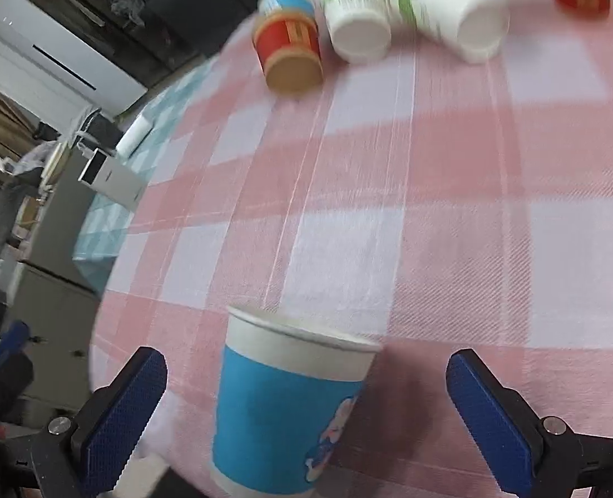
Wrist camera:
Length of the straight line joining the pink checked table @ x=541, y=218 and the blue cup @ x=285, y=408? Roughly is fine.
15 cm
From the camera, how far is the pink checked table @ x=541, y=218? Roughly is fine.
15 cm
which one is more distant the spot at pixel x=303, y=244 or the blue cup @ x=285, y=408
The spot at pixel x=303, y=244
How far away does the spot at pixel x=409, y=85 sit from the point where this was shot? Roughly is fine.
24 cm
Which of the spot at pixel x=173, y=255 and the spot at pixel x=497, y=24 is the camera farther from?
The spot at pixel x=173, y=255
depth of the spot at pixel x=54, y=212
Roughly is fine.
90 cm
From where this photo was taken, how far away is the spot at pixel x=571, y=304? Roughly is fine.
12 cm
How much distance lies between the spot at pixel x=184, y=270 and the spot at pixel x=497, y=24, point to point? Roughly is fine.
33 cm
